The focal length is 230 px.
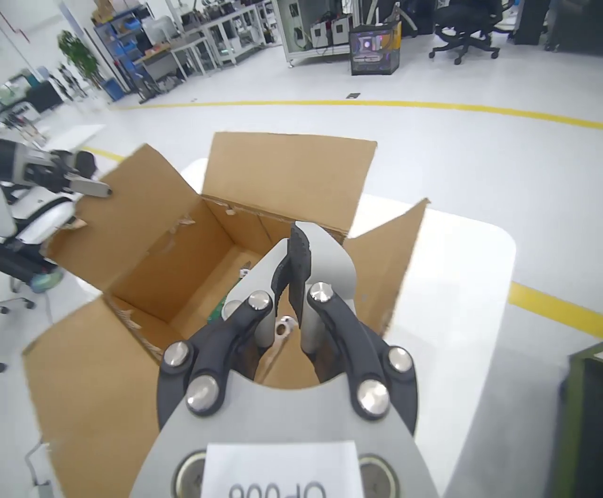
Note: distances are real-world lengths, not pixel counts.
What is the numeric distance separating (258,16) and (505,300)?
5686mm

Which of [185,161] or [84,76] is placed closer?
[185,161]

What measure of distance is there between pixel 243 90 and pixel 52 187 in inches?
138.30

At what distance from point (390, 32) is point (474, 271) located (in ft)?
8.987

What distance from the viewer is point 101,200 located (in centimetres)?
32.3

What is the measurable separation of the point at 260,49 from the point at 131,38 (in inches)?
106.75

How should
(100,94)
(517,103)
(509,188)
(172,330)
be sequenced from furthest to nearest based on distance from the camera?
(100,94) > (517,103) > (509,188) > (172,330)

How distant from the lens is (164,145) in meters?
2.699

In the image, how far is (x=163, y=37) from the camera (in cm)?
407.3

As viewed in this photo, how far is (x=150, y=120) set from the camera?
11.337 ft

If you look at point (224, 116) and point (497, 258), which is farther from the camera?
point (224, 116)

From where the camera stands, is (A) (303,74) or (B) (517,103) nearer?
(B) (517,103)

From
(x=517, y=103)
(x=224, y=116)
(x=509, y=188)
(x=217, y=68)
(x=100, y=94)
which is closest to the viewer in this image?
(x=509, y=188)

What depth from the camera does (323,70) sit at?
273.8 cm

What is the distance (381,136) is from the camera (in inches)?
65.62

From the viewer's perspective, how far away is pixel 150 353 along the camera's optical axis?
25.4cm

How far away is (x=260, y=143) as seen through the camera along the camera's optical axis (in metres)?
0.362

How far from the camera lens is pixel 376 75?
7.575 ft

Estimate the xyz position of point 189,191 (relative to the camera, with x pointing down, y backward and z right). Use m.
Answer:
(-0.093, -0.414, -0.193)

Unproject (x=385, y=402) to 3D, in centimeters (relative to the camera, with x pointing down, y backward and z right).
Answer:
(4.0, -5.4, 2.3)

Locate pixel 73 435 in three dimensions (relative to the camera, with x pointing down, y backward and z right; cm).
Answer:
(19.2, -20.1, -21.9)

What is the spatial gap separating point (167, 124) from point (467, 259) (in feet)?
12.597

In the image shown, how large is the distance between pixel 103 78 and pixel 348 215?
24.123ft
